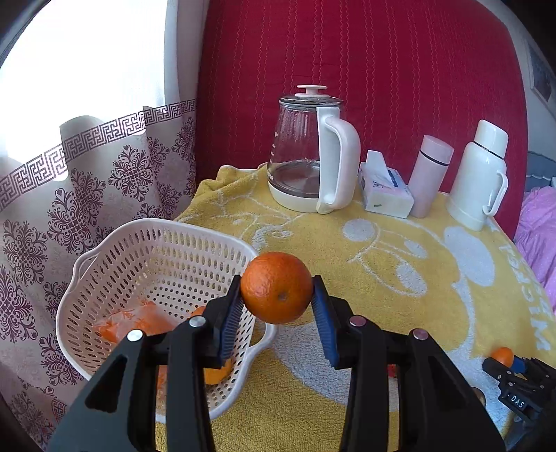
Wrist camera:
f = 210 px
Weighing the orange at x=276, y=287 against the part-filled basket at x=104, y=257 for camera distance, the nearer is the orange.
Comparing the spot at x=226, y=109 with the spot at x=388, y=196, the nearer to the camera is the spot at x=388, y=196.
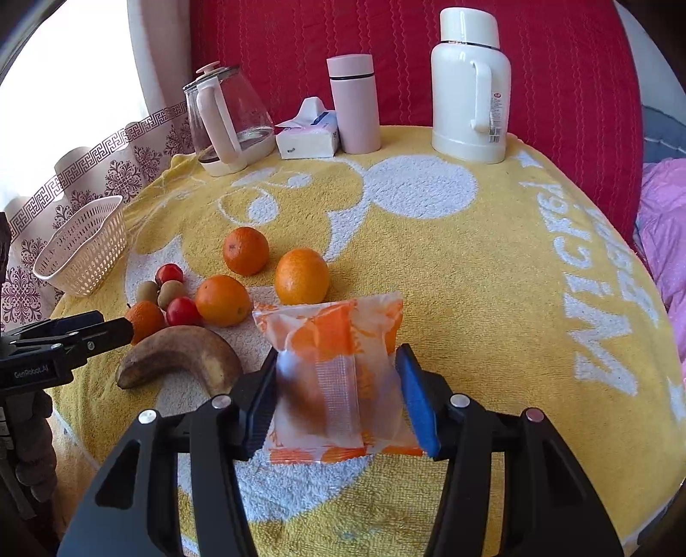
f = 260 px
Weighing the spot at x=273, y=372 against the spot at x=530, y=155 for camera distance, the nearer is the spot at x=273, y=372.
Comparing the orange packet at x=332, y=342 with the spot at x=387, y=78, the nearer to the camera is the orange packet at x=332, y=342.
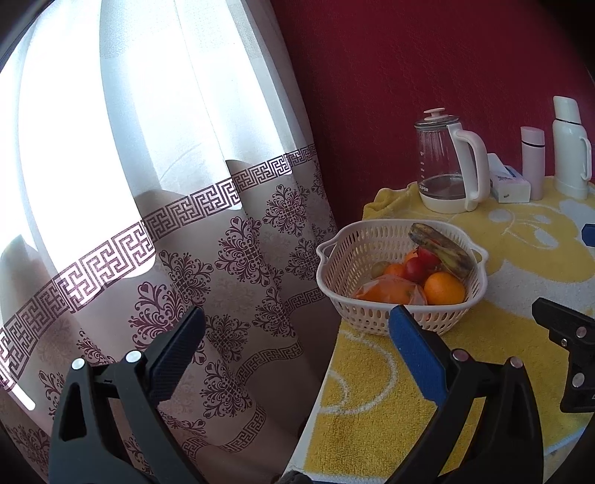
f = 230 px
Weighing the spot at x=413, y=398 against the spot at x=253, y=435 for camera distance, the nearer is the spot at x=413, y=398.
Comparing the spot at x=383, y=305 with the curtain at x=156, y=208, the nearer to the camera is the spot at x=383, y=305.
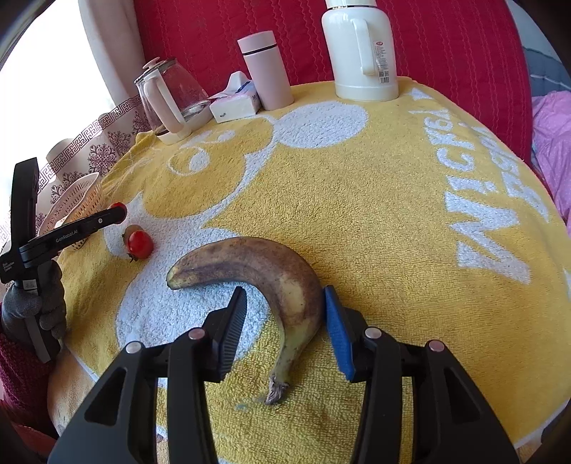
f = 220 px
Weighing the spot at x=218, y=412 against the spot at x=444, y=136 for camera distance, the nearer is the spot at x=218, y=412.
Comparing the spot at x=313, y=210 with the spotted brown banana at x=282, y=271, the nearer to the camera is the spotted brown banana at x=282, y=271.
